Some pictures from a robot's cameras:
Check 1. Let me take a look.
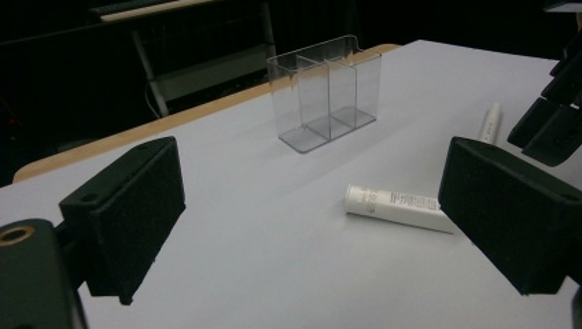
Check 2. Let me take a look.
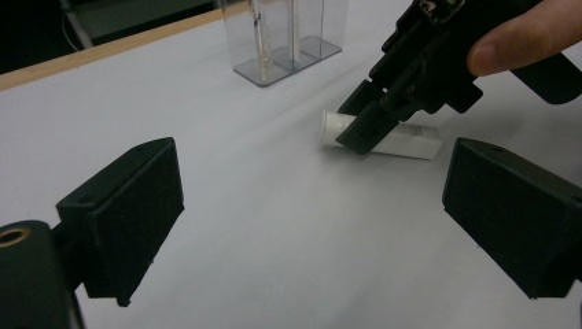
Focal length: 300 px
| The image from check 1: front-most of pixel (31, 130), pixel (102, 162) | Pixel (102, 162). |
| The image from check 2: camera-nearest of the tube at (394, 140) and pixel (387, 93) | Pixel (387, 93). |
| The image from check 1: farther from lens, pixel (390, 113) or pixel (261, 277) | Pixel (390, 113). |
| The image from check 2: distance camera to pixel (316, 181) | 9 inches. |
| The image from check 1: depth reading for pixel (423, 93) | 18 inches. |
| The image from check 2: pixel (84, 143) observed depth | 10 inches. |
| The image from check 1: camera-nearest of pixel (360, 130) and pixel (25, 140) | Pixel (360, 130). |
